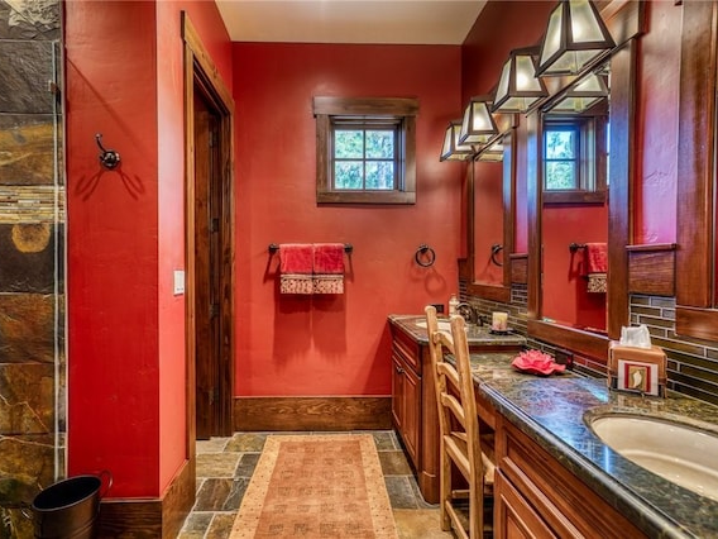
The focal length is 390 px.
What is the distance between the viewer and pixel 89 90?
5.16ft

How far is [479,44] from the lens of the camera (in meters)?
2.66

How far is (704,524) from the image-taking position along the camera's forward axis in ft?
1.92

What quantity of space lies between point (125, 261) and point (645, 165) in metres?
1.97

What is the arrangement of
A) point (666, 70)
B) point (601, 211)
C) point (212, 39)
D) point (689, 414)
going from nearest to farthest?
point (689, 414) < point (666, 70) < point (601, 211) < point (212, 39)

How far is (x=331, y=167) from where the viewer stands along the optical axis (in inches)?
118

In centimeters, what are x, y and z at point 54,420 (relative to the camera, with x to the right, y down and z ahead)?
(-129, 64, 159)

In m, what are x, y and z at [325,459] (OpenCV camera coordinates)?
(-0.22, 1.21, 2.45)

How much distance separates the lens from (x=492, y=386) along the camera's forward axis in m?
1.29

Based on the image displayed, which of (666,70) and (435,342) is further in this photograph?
(435,342)

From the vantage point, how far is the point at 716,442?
0.87 m

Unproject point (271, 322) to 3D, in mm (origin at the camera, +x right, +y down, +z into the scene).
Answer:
(-671, 398, 2915)

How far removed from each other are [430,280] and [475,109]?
4.16ft

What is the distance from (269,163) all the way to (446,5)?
1588mm

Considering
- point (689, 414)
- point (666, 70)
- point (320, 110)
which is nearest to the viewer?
point (689, 414)

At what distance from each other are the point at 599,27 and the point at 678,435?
4.37ft

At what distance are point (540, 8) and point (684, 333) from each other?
1665mm

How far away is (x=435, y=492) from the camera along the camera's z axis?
2.03m

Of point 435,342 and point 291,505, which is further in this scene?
point 291,505

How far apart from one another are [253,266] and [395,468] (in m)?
1.69

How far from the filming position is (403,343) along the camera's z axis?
249 centimetres

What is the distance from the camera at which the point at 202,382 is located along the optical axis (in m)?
2.73

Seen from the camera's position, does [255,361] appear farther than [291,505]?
Yes
